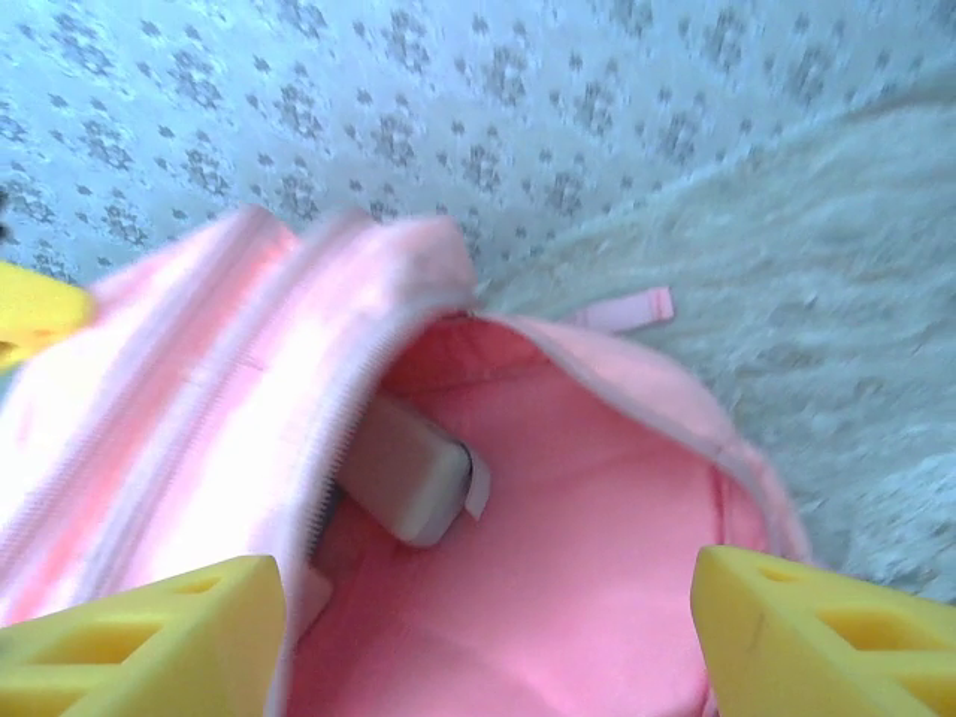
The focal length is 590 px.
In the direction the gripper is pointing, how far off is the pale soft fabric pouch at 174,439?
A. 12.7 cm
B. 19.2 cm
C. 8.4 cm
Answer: C.
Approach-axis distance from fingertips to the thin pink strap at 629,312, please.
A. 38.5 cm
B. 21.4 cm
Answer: A.
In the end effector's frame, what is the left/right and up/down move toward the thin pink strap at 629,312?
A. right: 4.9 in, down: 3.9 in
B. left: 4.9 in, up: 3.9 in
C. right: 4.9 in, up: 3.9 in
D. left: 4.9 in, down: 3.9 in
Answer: A.
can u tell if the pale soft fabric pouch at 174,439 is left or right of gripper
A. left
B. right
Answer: A.
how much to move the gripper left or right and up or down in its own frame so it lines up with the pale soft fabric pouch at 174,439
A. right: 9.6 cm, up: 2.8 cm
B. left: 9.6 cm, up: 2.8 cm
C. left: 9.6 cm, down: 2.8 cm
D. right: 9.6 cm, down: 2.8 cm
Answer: C.
